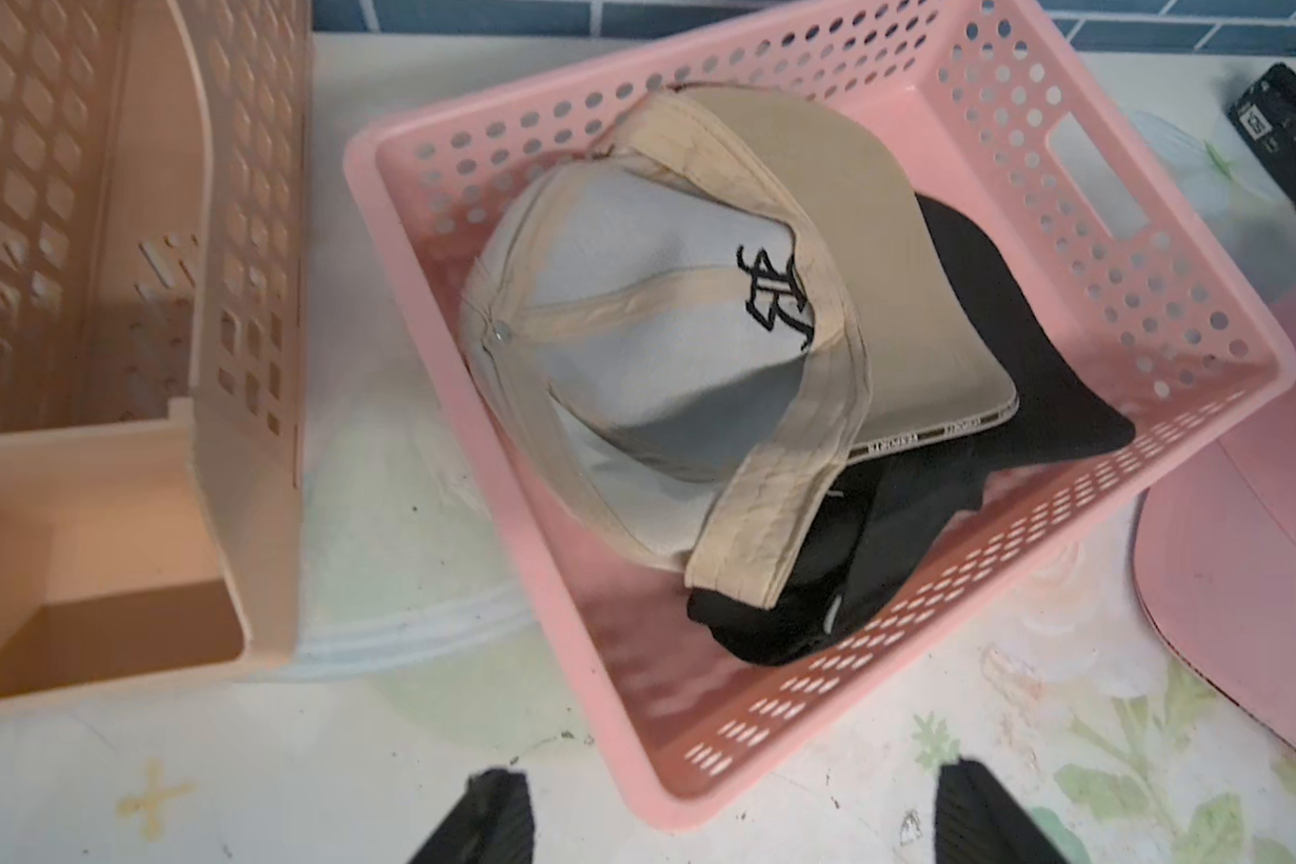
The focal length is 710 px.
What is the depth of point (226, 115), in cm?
25.6
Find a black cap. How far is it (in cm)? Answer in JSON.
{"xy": [1003, 356], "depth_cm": 34.5}
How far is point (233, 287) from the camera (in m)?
0.254
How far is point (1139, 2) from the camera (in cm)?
50.2
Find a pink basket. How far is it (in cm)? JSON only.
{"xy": [1167, 243], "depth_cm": 35.0}
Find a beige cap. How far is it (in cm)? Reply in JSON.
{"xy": [675, 333], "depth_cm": 27.0}
